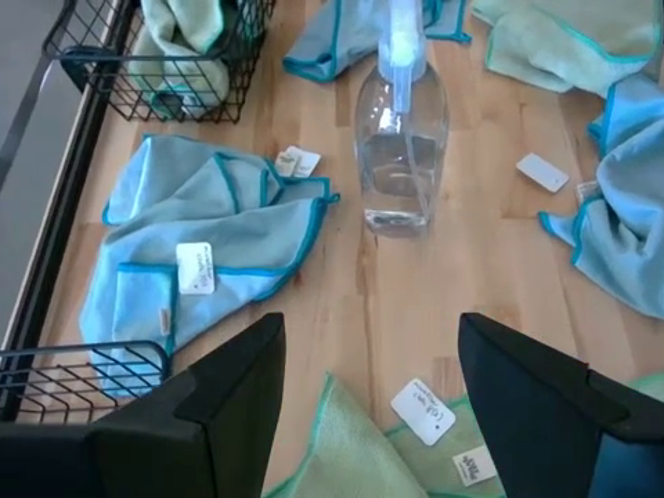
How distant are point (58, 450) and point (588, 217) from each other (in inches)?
19.06

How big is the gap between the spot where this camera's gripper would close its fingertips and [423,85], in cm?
25.1

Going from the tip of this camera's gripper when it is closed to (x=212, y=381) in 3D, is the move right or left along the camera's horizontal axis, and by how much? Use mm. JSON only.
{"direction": "left", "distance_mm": 29}

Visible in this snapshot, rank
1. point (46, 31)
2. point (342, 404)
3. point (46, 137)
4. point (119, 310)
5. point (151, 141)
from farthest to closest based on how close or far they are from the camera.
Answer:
1. point (46, 31)
2. point (46, 137)
3. point (151, 141)
4. point (119, 310)
5. point (342, 404)

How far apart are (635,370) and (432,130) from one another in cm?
27.8

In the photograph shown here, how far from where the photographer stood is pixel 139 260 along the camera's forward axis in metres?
0.44

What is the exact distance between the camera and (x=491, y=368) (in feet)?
0.29

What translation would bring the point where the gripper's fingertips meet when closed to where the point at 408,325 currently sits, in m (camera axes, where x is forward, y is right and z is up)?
(0.322, 0.064, -0.054)

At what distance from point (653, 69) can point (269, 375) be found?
55.2 centimetres

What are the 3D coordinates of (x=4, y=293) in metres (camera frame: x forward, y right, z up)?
(1.492, -1.100, -0.151)

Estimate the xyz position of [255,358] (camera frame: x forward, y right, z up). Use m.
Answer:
(0.079, -0.014, -0.019)

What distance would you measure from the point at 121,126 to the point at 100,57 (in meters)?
0.09

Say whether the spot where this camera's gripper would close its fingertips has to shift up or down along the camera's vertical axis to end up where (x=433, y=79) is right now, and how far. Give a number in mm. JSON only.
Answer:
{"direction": "up", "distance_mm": 142}

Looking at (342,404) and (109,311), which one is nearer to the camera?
(342,404)

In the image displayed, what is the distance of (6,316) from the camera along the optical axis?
145.2 cm

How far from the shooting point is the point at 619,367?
1.283ft

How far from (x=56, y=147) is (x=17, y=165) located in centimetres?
16.3

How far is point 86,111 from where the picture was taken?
1.974ft

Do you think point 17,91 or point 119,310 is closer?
point 119,310

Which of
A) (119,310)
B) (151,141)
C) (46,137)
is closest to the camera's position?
(119,310)

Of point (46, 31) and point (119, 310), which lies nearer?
point (119, 310)

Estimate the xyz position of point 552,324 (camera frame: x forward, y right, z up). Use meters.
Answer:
(0.414, 0.206, -0.070)

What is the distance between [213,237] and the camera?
45.1 cm

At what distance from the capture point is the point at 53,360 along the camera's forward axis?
46.0cm

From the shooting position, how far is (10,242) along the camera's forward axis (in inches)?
62.41

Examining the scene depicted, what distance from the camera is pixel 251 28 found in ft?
1.95

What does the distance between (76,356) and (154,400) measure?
468 millimetres
